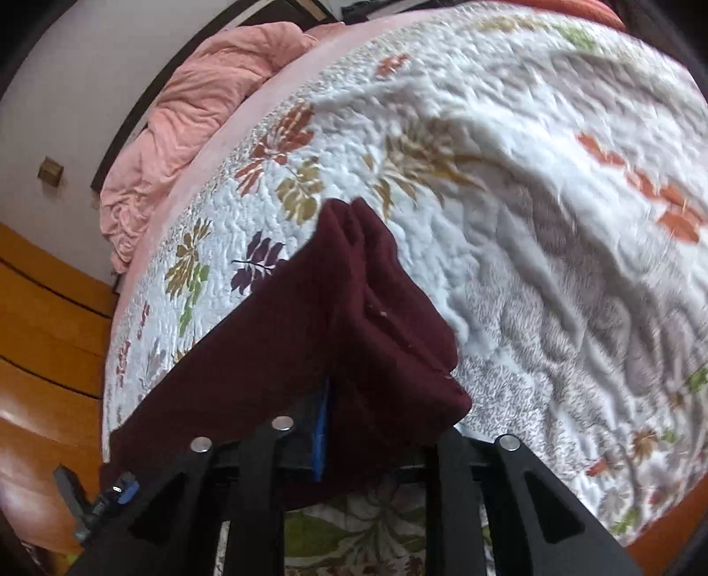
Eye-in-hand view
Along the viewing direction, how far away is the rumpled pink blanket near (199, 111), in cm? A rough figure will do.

Around 82 cm

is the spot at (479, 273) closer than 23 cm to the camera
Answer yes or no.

Yes

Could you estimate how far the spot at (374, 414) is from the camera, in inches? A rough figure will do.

Around 4 in

